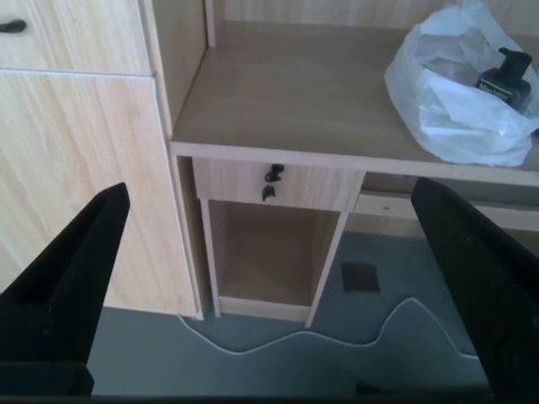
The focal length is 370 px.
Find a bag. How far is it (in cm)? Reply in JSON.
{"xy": [447, 90], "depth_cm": 49.8}
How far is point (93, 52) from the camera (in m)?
0.482
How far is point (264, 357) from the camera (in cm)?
103.3
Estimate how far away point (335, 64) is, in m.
0.735
